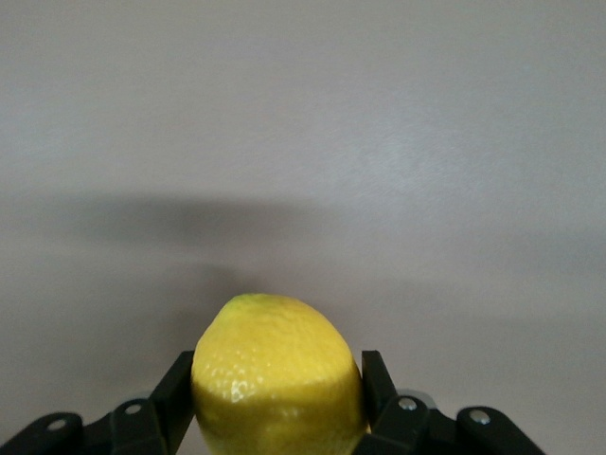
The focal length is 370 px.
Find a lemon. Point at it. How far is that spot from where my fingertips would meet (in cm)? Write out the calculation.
Where the fingertips would meet: at (281, 362), depth: about 16.4 cm
Lemon: at (276, 383), depth: about 12.2 cm
Ahead = object depth - fingertip depth = 12.2 - 16.4 = -4.2 cm
Right of the fingertips: about 0.1 cm
Down from the fingertips: about -0.8 cm
Distance = sqrt(ahead^2 + right^2 + down^2) = sqrt((-4.2)^2 + 0.1^2 + (-0.8)^2) = 4.3 cm
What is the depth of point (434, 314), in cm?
22.5
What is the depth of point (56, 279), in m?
0.22
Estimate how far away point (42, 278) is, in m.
0.22
